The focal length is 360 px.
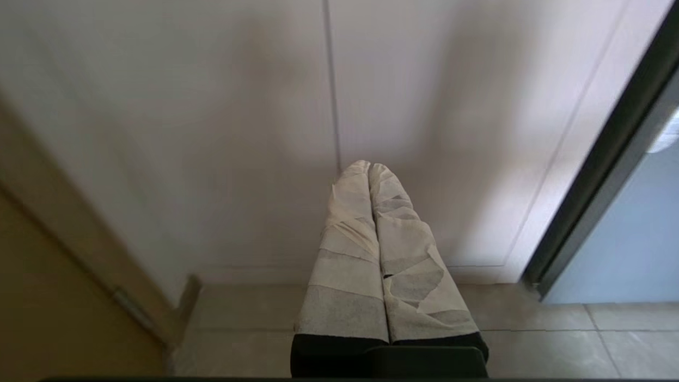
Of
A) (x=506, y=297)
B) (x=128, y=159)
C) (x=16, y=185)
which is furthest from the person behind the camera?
(x=506, y=297)

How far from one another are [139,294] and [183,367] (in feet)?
0.988

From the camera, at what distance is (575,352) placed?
942 millimetres

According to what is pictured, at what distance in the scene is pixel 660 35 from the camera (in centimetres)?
59.0

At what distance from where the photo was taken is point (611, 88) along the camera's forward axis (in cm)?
63.8

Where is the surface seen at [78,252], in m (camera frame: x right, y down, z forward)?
(-0.485, 0.114, 0.649)

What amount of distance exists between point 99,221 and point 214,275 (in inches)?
18.75

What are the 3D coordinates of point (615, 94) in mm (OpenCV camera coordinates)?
(503, -176, 645)

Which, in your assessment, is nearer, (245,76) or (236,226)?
(245,76)

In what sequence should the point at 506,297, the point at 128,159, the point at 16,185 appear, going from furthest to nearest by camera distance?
the point at 506,297
the point at 128,159
the point at 16,185

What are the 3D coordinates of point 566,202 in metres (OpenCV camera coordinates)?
(0.558, 0.028, 0.866)

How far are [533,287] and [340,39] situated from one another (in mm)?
945

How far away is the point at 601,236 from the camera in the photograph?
81.1cm

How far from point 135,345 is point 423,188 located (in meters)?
0.771

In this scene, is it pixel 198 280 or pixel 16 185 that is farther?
pixel 198 280

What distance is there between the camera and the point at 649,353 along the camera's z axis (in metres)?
0.927

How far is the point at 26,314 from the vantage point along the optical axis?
0.532 meters

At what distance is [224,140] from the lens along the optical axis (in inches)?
29.00

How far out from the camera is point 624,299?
101.2cm

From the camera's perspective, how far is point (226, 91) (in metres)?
0.653

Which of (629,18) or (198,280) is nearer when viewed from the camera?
(629,18)

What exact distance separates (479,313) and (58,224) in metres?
1.048

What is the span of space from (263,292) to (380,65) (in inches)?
32.28
